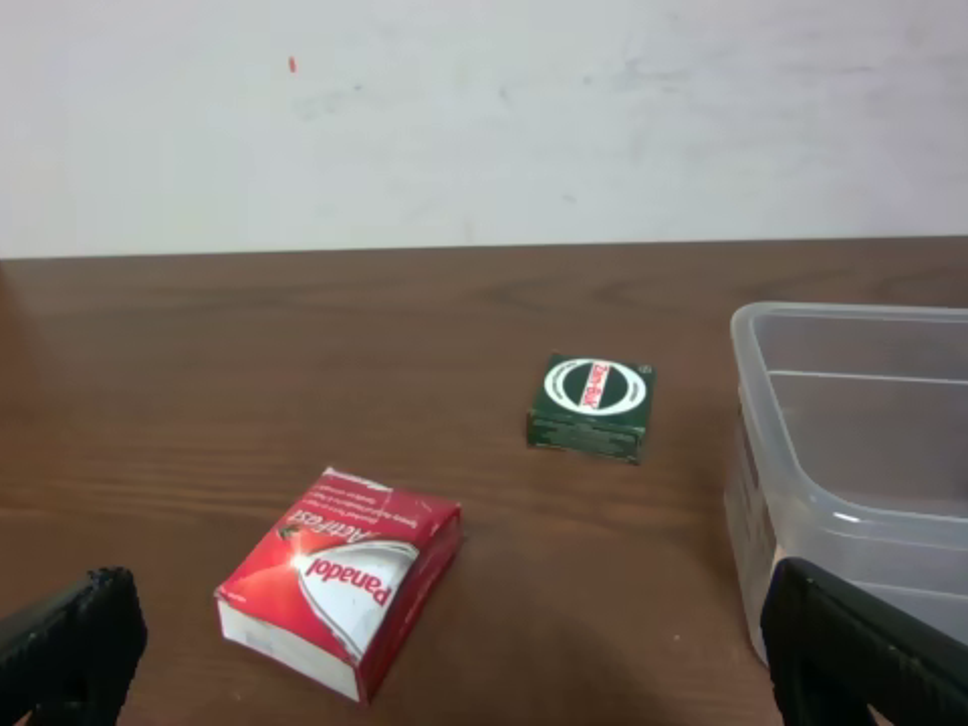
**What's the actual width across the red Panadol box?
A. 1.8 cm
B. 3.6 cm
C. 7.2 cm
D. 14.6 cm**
C

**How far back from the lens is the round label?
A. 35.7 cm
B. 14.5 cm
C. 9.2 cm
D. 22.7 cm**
A

